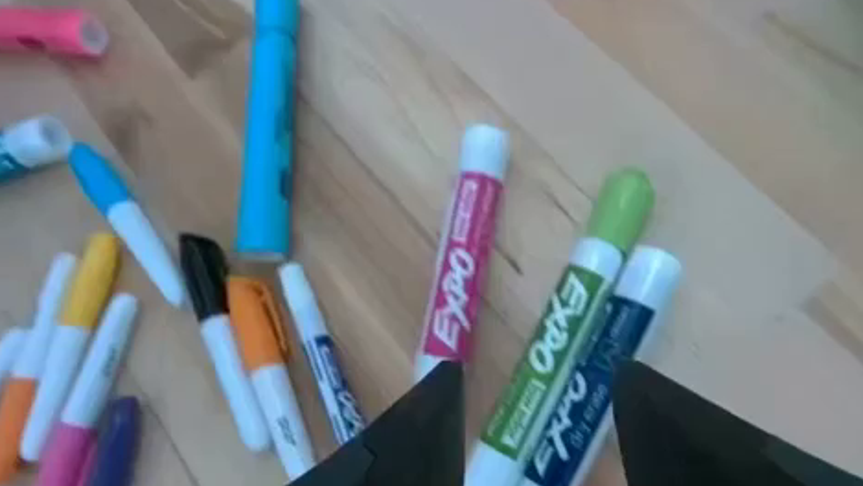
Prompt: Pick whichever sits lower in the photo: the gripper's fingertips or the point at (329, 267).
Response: In the photo, the gripper's fingertips appear lower than the point at (329, 267).

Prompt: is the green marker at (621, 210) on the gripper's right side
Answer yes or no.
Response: yes

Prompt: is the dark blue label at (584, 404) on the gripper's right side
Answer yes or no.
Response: yes

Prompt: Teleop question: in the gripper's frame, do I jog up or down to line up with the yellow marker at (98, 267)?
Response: You'd move down.

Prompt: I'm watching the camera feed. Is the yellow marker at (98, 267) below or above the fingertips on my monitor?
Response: In the photo, the yellow marker at (98, 267) is above the fingertips.

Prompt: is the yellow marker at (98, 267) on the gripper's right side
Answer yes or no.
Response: no

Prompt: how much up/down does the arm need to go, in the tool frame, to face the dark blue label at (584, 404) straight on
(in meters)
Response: Just 0.04 m down.

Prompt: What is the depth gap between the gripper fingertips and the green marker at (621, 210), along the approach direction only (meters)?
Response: I'd say 0.10 m.

